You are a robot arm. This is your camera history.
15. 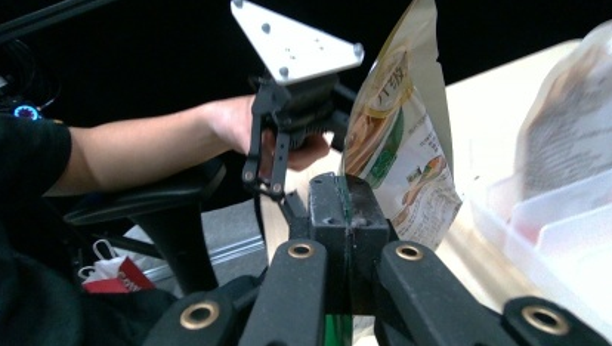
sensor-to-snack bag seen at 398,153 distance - 13.6 cm.
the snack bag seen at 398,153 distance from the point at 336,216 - 6.6 cm.
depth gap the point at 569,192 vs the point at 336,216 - 14.6 cm.
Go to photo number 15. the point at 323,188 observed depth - 9.7 cm.
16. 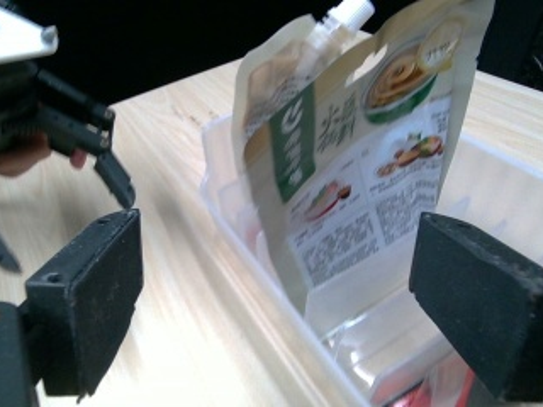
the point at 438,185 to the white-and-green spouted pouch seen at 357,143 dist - 6.5 cm.
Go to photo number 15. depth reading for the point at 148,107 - 105.5 cm.
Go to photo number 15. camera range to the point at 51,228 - 109.2 cm.
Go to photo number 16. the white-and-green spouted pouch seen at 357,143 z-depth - 17.6 cm.
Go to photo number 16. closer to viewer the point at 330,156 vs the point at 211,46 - The point at 330,156.
